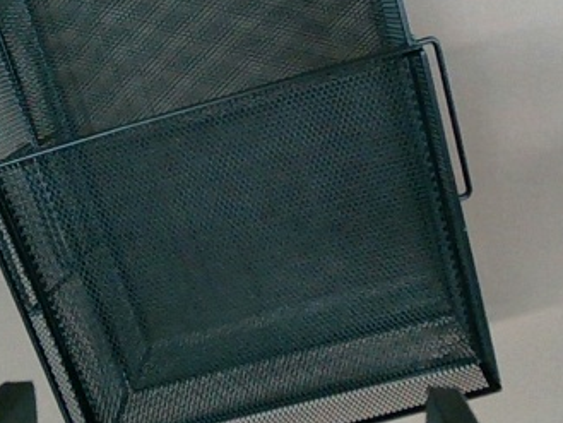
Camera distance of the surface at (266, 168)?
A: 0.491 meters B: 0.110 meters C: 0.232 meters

A

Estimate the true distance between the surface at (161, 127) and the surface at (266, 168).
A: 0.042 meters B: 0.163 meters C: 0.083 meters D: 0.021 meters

C

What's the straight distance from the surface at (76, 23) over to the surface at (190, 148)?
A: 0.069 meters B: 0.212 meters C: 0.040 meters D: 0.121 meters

D

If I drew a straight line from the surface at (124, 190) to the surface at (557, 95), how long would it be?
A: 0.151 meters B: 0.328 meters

B

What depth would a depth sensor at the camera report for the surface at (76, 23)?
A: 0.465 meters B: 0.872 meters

A

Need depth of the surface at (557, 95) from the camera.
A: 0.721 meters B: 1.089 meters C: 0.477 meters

C

